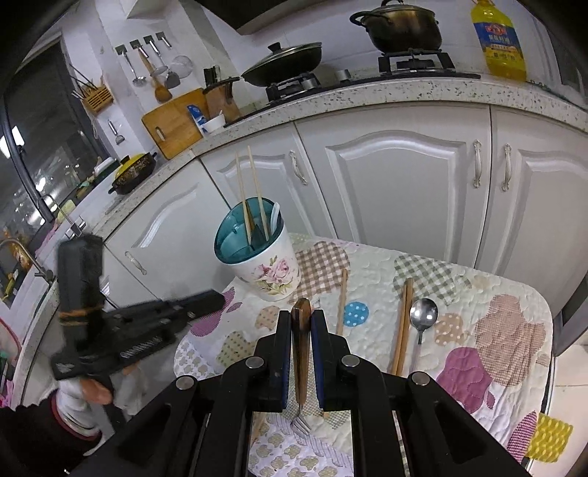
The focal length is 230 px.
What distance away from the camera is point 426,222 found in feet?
1.643

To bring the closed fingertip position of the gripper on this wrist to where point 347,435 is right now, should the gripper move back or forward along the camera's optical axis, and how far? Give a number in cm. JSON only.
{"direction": "forward", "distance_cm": 6.8}

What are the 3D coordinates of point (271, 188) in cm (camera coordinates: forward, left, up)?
(69.6, 7.8, 23.1)

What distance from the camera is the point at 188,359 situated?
0.359 meters

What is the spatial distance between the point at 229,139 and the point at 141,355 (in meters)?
0.626

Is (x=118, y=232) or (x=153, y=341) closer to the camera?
(x=153, y=341)

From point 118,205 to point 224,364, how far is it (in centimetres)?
85.3

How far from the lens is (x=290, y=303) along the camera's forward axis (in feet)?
1.213

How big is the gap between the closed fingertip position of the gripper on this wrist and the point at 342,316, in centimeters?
20.3

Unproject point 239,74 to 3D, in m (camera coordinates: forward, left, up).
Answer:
(0.896, 0.312, 1.016)

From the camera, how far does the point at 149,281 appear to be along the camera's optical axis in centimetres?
66.0

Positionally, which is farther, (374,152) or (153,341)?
(374,152)

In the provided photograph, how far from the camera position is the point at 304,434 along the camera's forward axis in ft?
0.700

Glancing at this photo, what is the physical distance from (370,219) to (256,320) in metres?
0.414

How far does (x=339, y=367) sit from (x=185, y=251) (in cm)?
81.6

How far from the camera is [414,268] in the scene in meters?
0.320

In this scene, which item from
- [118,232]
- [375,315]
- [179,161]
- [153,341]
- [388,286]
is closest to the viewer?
[153,341]

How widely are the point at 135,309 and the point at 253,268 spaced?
173 mm

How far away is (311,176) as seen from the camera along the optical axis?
22.92 inches

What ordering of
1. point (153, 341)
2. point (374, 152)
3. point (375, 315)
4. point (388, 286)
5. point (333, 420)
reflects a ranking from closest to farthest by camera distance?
point (153, 341)
point (333, 420)
point (375, 315)
point (388, 286)
point (374, 152)

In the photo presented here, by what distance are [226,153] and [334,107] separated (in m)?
0.417

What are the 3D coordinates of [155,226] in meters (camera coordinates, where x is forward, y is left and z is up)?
(0.654, 0.476, 0.115)

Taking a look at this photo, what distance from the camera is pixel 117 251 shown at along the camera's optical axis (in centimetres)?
55.1

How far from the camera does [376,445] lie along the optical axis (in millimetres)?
42

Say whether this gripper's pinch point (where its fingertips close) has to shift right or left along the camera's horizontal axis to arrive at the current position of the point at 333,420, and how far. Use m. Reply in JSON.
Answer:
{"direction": "right", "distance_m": 0.043}

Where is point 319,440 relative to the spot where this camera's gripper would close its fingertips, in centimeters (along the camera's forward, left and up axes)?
(7.3, -2.6, -17.4)

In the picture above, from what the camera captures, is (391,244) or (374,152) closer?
(374,152)
